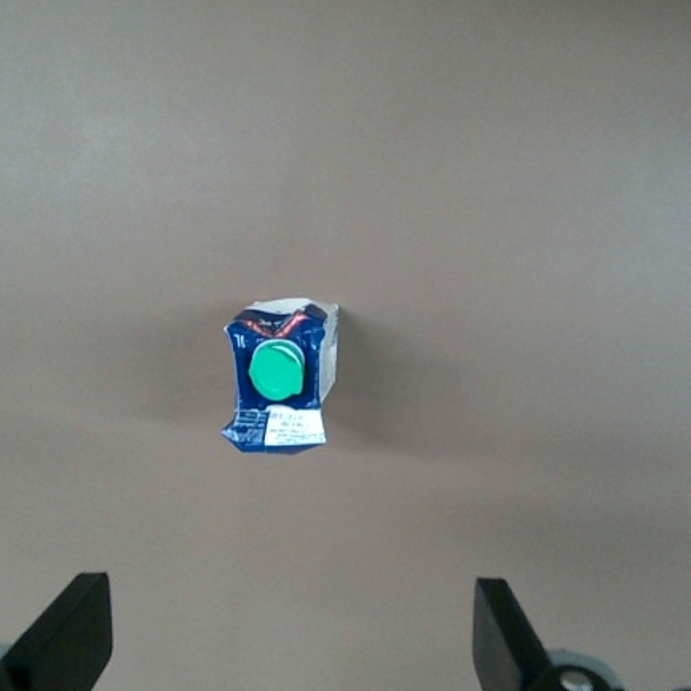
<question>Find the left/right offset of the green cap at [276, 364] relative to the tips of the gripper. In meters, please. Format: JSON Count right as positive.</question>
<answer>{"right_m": -0.022}</answer>
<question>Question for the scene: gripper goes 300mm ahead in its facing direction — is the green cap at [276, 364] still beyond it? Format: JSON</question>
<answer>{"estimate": false}</answer>
